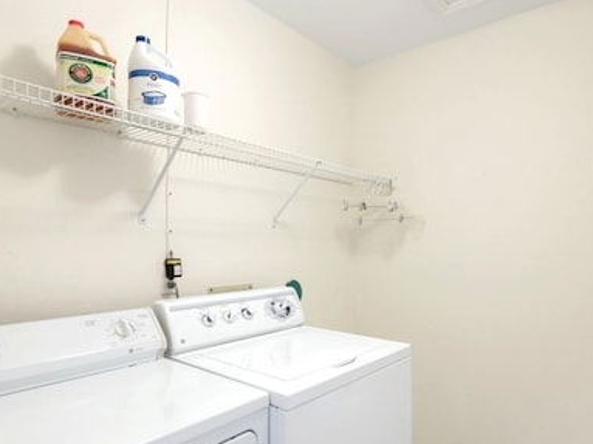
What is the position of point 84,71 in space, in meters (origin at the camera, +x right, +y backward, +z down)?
(-0.62, -1.31, -0.44)

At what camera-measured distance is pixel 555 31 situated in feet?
6.65

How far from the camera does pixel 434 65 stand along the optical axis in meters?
2.46

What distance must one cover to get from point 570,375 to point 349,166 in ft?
5.72

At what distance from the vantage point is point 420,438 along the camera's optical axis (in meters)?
2.36

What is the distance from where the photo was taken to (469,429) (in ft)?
7.11

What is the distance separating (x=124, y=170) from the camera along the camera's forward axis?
1.65 m

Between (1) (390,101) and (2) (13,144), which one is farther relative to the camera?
(1) (390,101)

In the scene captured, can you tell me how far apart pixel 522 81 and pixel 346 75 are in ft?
3.63

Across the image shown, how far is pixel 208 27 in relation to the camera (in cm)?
198

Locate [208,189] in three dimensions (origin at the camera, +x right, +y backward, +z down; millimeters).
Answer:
(-393, -1927, -140)

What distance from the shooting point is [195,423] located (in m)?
0.91

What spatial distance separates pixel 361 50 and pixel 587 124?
1.34 meters

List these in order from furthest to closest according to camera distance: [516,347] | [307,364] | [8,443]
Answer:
[516,347] → [307,364] → [8,443]

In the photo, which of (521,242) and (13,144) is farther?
(521,242)

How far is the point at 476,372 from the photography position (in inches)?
85.6

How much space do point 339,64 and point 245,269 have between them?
154 cm

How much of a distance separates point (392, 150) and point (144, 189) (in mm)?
1547

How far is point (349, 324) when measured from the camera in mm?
2678

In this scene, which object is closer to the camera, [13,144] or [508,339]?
[13,144]

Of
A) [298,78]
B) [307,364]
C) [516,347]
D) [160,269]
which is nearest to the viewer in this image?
[307,364]

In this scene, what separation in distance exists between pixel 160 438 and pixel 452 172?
2038 millimetres

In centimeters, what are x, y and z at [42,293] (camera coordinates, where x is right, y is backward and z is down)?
(-83, -141, 24)
